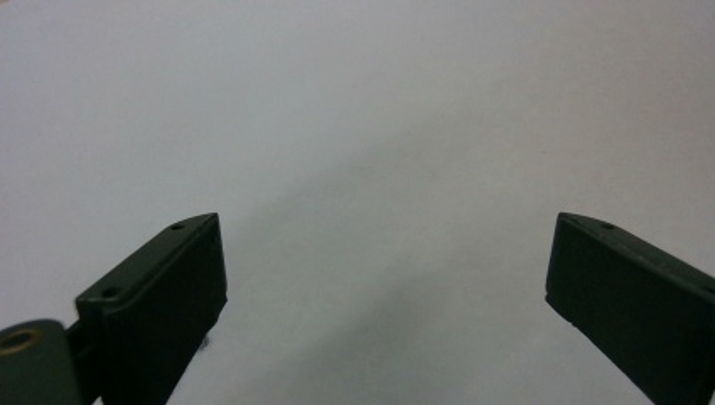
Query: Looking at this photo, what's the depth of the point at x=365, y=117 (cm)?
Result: 19.8 cm
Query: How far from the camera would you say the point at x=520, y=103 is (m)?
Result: 0.190 m
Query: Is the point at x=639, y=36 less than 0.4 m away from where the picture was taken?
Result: Yes
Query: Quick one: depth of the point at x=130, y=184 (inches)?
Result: 7.8 in
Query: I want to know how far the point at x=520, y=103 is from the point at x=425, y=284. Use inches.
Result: 4.3 in
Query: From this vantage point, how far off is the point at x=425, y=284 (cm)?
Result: 15.3 cm
